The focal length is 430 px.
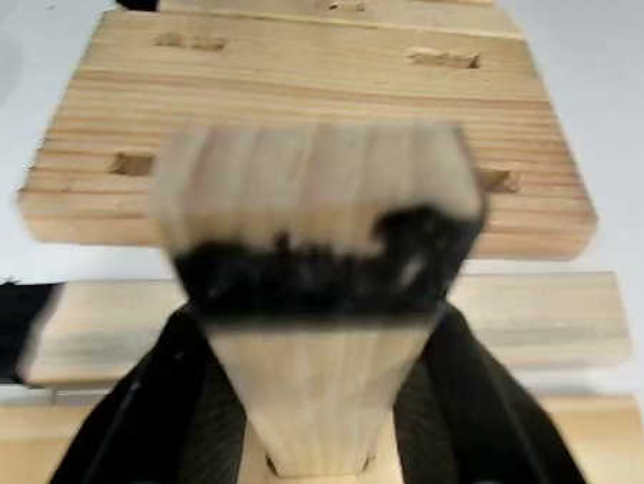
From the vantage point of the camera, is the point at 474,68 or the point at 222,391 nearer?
the point at 222,391

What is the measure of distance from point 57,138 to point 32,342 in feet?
0.275

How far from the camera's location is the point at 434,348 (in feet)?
0.213

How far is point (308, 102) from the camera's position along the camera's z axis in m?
0.192

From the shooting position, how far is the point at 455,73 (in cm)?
20.5

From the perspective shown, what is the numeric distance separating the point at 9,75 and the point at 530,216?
10.15 inches

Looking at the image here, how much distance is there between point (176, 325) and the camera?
0.233 ft

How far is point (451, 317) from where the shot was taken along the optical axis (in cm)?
7.0

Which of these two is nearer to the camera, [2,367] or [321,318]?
[321,318]

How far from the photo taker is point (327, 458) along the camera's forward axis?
0.297ft

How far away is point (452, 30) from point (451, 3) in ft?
0.095

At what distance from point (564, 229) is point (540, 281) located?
2.0 cm

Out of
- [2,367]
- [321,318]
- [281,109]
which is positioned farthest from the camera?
[281,109]

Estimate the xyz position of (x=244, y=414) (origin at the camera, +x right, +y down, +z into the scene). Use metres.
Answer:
(-0.014, 0.031, 0.077)

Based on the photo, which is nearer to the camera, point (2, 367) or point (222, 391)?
point (222, 391)

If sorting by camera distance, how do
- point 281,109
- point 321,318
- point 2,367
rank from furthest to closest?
point 281,109 > point 2,367 > point 321,318

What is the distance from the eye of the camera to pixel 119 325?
0.471 feet

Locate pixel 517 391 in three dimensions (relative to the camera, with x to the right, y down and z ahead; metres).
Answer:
(0.028, 0.022, 0.061)

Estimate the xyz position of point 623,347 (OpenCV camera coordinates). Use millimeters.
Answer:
(102, 36, 142)

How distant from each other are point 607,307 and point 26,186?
0.214 meters

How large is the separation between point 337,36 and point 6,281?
6.97 inches

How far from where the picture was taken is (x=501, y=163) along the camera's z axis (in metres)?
0.170

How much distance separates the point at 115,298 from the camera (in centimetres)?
14.9
